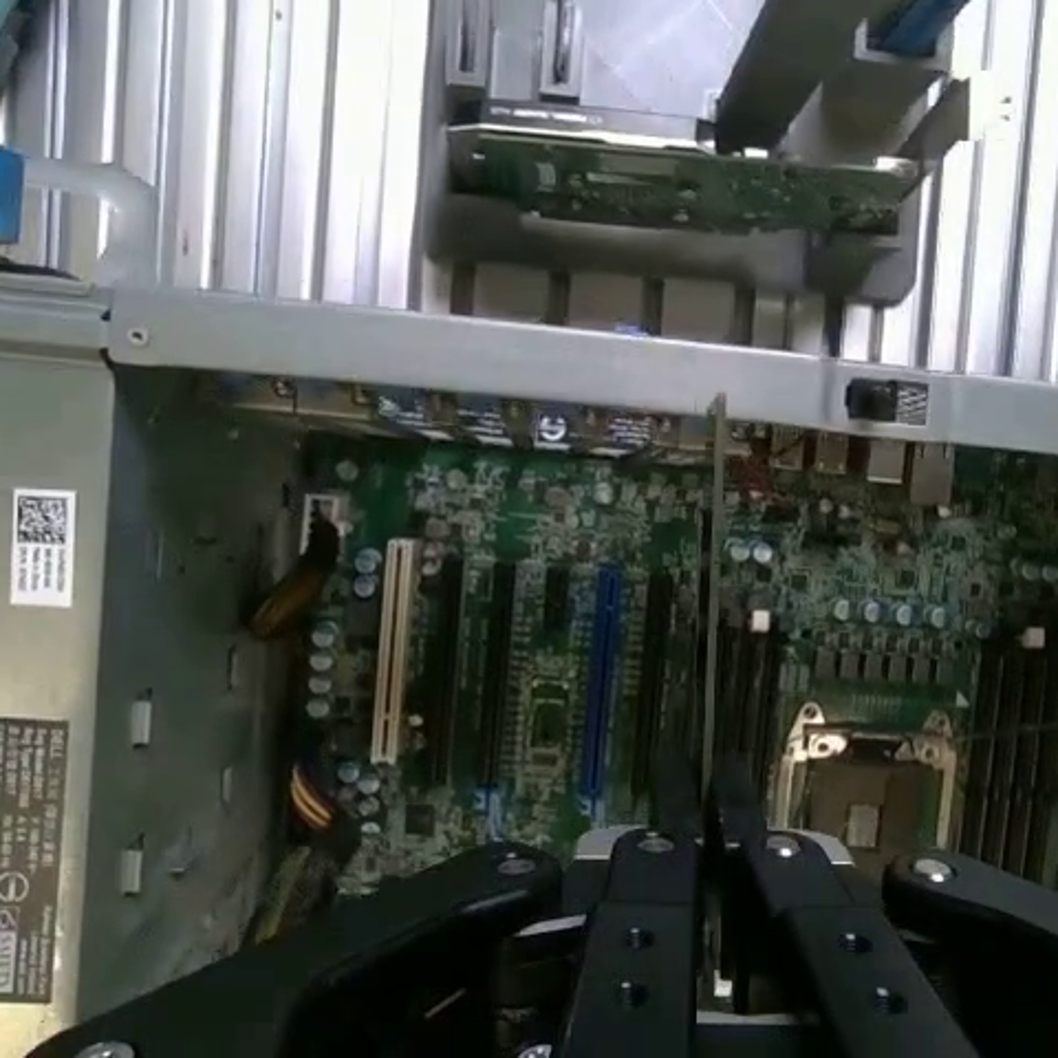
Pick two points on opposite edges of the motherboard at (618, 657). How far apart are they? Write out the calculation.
True size ≈ 28.2 cm
Edge pixels: (302, 664), (985, 649)
Size in the image = sqrt((985 - 302)^2 + (664 - 649)^2) = 683 px
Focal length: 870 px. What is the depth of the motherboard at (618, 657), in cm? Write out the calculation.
Depth = focal length * true size / size in the image = 870 * 28.2 / 683 = 35.9 cm
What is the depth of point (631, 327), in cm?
36.7
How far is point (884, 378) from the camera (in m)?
0.204
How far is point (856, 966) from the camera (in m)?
0.080
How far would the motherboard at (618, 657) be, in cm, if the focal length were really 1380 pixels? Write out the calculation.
Depth = focal length * true size / size in the image = 1380 * 28.2 / 683 = 57.0 cm
